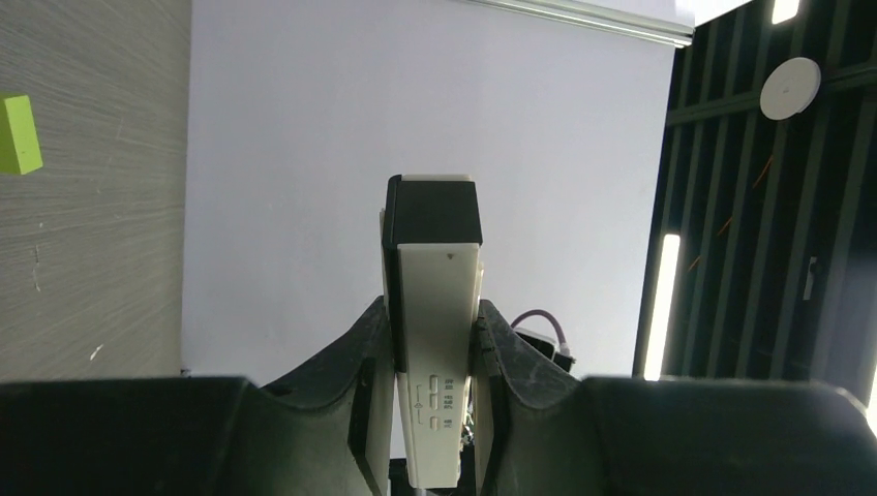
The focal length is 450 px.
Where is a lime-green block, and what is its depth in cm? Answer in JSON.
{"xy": [20, 144], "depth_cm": 29.6}
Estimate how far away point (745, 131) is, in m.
2.092
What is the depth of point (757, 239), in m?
2.073
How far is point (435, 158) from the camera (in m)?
0.842
